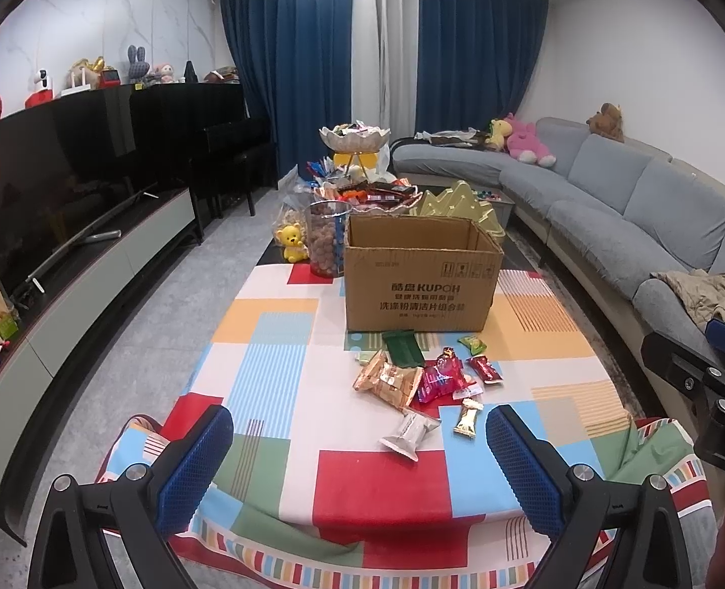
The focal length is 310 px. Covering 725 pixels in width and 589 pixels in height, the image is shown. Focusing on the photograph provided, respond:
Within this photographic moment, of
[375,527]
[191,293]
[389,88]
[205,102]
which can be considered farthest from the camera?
[389,88]

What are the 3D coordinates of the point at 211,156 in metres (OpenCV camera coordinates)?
(-0.946, -0.891, 1.654)

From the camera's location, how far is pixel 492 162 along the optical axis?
1893 millimetres

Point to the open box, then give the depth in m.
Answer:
[420, 278], 0.431 m

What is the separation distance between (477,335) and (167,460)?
49.3 cm

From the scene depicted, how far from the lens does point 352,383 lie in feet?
1.363

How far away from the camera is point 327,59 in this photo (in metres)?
2.071

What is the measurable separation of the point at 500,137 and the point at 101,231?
114.86 inches

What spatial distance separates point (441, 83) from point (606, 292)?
2.314 metres

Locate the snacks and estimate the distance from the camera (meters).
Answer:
(415, 380), 0.393 meters

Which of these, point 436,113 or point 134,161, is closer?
point 134,161

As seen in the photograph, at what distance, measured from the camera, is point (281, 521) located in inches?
10.22

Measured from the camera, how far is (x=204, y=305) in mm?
1246

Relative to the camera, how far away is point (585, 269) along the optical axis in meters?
1.054

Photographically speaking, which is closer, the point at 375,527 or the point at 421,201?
the point at 375,527

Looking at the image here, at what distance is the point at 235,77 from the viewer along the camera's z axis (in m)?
2.145

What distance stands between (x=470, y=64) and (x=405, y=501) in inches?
121.92

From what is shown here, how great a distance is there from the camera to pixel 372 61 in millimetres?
2090

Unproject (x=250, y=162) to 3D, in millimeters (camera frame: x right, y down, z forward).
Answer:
(-793, -953, 1967)
